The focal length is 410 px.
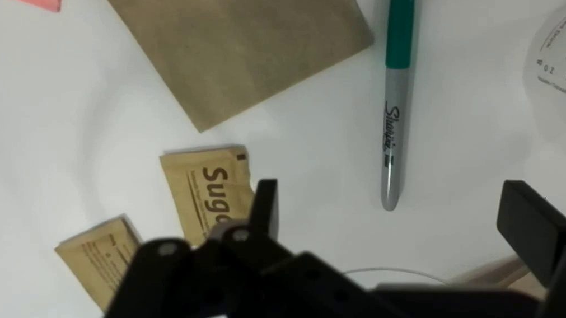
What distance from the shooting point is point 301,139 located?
0.752 ft

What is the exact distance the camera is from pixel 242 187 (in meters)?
0.240

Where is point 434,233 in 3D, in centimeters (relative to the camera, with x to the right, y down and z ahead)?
(9.5, 4.7, 25.4)

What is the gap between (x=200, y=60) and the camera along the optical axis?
210mm

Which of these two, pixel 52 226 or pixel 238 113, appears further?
pixel 52 226

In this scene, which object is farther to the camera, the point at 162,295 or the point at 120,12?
the point at 120,12

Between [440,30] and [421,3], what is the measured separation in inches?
0.68

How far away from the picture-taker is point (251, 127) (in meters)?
0.227

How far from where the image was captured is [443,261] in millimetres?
262

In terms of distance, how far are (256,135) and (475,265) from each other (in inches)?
6.57

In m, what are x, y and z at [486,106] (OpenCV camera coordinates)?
(0.113, -0.029, 0.220)

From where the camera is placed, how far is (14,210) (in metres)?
0.251

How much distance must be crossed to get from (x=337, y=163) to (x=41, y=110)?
16.1 cm

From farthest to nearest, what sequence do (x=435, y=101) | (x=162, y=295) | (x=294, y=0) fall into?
(x=435, y=101), (x=294, y=0), (x=162, y=295)

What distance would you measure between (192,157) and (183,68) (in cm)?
4.9

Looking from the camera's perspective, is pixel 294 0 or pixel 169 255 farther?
pixel 294 0

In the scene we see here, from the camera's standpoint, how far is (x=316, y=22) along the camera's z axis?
202 millimetres

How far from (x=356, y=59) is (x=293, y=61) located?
33 mm

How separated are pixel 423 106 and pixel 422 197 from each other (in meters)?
0.057

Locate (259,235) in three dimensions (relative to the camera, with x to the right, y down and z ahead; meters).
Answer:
(-0.007, 0.022, 0.118)

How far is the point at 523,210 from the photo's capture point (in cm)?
13.7

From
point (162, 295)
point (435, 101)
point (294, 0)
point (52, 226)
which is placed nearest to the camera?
point (162, 295)

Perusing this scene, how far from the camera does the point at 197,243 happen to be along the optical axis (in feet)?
0.844
